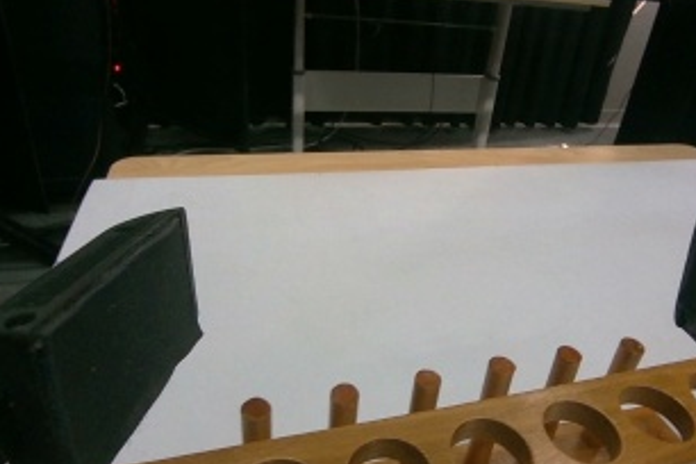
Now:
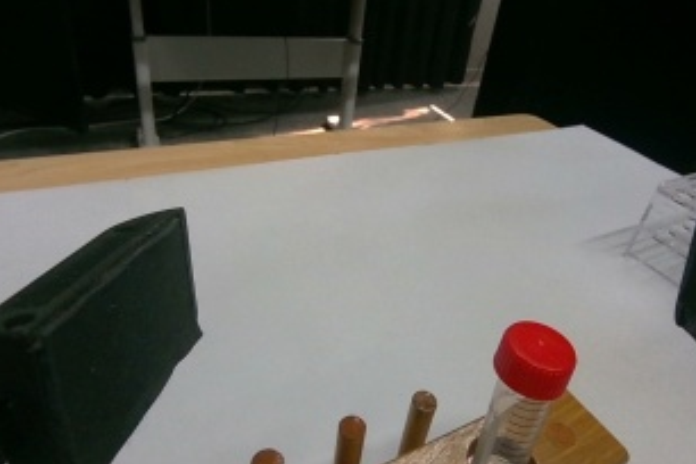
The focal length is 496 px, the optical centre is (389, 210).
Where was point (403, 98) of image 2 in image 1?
[535, 137]
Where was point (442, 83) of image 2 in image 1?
[576, 123]
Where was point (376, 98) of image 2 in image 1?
[506, 136]
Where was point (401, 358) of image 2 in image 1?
[571, 340]
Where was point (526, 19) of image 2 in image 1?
[678, 55]
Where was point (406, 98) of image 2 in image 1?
[537, 137]
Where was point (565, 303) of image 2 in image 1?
out of view
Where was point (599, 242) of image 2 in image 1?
out of view
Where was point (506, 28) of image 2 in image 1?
[654, 64]
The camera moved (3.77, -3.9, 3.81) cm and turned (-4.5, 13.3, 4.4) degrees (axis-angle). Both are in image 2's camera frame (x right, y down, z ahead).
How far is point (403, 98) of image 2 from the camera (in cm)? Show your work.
In image 1: (535, 137)
Lens distortion: small
With the camera's turn undone = (535, 137) rotated by (4.5, -13.3, -4.4) degrees = (410, 94)
Shift in x = 410 - 403 = 7 px, too small to triangulate
Depth by eye ≈ 255.1 cm
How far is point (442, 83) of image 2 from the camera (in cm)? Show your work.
In image 1: (576, 123)
Lens distortion: small
With the camera's turn undone = (576, 123) rotated by (4.5, -13.3, -4.4) degrees = (447, 79)
Shift in x = 447 - 442 = 5 px, too small to triangulate
Depth by eye ≈ 277.7 cm
